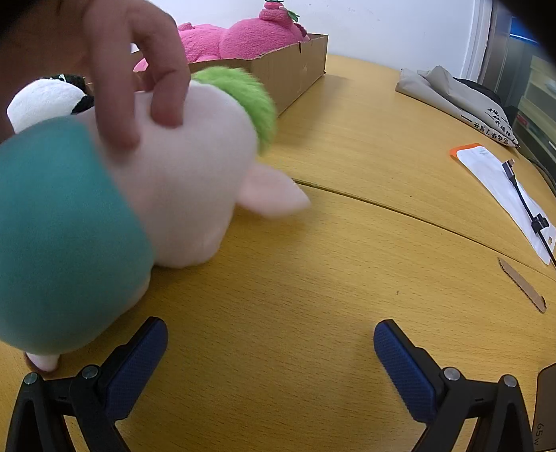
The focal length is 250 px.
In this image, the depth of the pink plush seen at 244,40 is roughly 264 mm.
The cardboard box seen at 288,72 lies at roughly 229 mm from the camera.
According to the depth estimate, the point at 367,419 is 82 mm from the camera.
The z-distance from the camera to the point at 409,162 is 218 mm.
